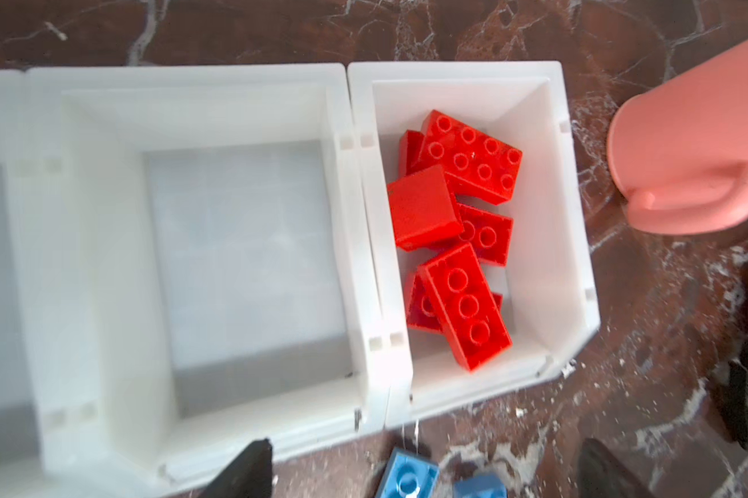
What width must the gripper clear to close on the red lego @ [458, 294]?
Options: 1.4cm | 2.2cm | 5.4cm | 3.5cm
=> 3.5cm
How far does the red lego @ [458, 294] extend at its longest?
Options: 11.2cm | 32.9cm | 6.5cm | 19.2cm
=> 6.5cm
